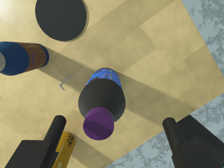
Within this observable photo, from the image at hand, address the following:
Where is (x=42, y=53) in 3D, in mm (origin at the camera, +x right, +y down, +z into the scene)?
(-133, -58, 262)

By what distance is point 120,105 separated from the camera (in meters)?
0.170

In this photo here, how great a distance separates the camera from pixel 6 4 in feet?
0.871

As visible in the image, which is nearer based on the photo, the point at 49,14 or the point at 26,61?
the point at 26,61

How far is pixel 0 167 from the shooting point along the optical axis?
362 mm

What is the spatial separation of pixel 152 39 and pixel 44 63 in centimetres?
22.6

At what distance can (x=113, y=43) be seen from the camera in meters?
0.286

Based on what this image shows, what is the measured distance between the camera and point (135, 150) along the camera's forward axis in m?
1.117

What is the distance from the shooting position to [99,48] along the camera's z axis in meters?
0.288

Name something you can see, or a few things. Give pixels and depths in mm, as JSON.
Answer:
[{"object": "coaster", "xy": [61, 18], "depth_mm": 269}, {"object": "hex key", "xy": [64, 80], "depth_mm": 302}, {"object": "can", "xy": [63, 151], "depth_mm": 279}, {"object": "bottle", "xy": [101, 99], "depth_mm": 155}]

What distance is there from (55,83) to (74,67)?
0.193ft

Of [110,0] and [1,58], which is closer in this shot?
[1,58]

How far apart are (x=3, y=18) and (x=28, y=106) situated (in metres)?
0.188

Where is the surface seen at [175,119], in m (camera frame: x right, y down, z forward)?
(0.153, 0.085, 0.332)

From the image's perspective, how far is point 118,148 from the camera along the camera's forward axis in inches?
13.84

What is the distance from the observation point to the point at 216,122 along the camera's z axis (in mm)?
1061

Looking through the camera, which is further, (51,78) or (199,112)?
(199,112)

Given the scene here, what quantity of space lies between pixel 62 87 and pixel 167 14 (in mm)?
265
